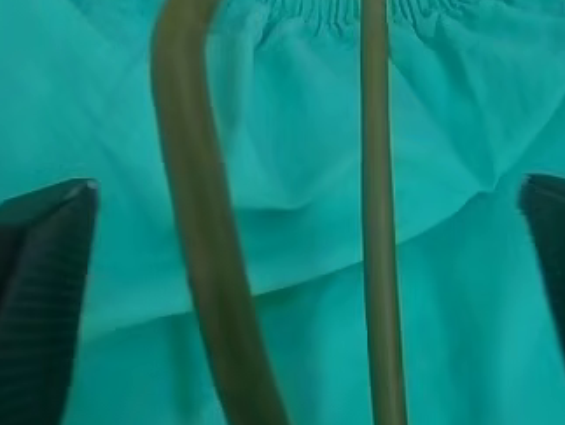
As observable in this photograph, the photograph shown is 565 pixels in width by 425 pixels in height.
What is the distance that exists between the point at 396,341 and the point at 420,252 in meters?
0.028

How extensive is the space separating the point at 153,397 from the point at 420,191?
83mm

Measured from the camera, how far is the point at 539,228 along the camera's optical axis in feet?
0.340

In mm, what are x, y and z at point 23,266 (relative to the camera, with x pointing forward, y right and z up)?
(74, -28, -6)

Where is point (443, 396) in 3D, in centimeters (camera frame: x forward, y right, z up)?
(17.0, 3.8, -4.3)

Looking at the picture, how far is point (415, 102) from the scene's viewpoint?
0.631 feet

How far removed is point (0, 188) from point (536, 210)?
0.108 m

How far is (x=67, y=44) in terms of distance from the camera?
160mm

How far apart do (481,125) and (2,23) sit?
130 millimetres

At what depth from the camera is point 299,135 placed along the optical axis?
0.177 meters

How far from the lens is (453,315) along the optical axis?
178mm

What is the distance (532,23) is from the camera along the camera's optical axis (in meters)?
0.201

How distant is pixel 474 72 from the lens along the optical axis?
0.199 meters

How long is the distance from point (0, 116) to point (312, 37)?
9.1 cm

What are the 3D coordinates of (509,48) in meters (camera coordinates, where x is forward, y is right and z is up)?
(0.200, 0.066, 0.048)

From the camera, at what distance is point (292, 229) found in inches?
6.52

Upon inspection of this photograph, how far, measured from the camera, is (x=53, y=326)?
0.084 meters
